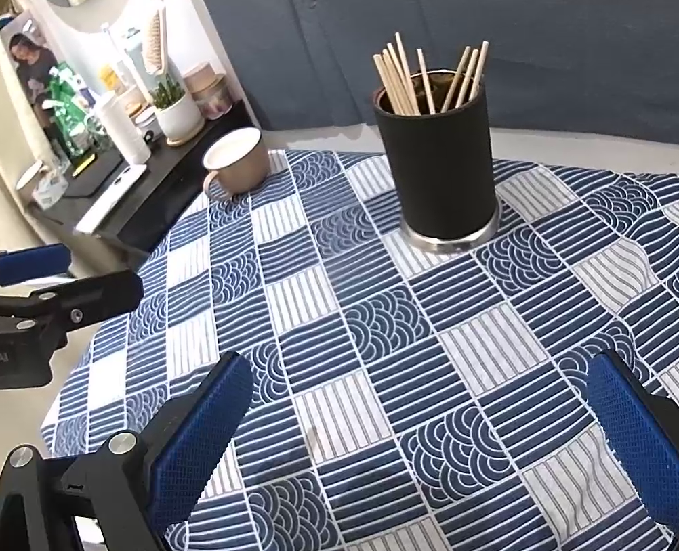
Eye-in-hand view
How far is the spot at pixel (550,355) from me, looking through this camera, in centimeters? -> 32.1 cm
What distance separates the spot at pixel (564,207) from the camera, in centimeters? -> 41.4 cm
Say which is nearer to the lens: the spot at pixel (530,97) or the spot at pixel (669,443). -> The spot at pixel (669,443)
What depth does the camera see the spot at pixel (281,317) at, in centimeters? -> 45.0 cm
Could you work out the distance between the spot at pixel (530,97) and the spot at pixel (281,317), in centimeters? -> 41.3 cm
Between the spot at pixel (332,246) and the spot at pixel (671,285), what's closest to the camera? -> The spot at pixel (671,285)
